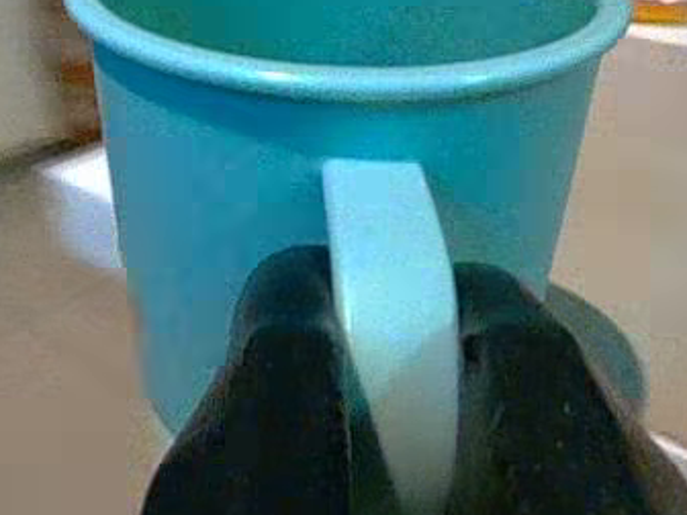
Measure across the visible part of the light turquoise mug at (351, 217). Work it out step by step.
True span ≈ 7.9 cm
Endpoints: (106, 141), (546, 278)
Span in pixels = √((546 − 106)² + (278 − 141)²) = 461 px
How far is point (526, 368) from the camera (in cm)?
6.9
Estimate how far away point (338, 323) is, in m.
0.078
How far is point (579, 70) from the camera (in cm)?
11.4
